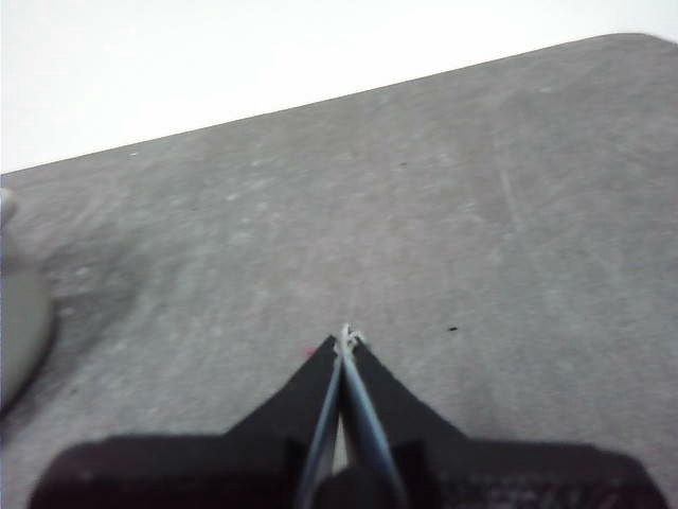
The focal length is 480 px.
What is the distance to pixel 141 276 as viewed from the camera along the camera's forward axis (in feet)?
1.382

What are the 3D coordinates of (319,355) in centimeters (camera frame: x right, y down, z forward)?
(-0.7, 2.4, 11.2)

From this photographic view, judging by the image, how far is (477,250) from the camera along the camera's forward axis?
349 millimetres

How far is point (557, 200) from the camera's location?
0.380m

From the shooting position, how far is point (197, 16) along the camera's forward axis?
660mm

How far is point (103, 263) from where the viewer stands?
454 mm

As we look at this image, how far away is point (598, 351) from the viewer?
25.6cm

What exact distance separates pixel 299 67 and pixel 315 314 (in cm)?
49.2

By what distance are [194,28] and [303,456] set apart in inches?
28.33

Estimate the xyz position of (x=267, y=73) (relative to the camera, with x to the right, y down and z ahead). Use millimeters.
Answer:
(-118, -265, 708)

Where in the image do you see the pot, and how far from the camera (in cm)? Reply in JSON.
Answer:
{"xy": [19, 319], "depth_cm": 30.8}

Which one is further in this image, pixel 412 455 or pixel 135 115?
pixel 135 115

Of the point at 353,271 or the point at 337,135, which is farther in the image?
the point at 337,135

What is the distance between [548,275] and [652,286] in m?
0.057

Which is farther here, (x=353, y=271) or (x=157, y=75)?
(x=157, y=75)

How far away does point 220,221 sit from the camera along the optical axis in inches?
18.73

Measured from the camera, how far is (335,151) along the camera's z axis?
0.563 m

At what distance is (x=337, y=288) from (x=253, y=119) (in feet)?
1.560
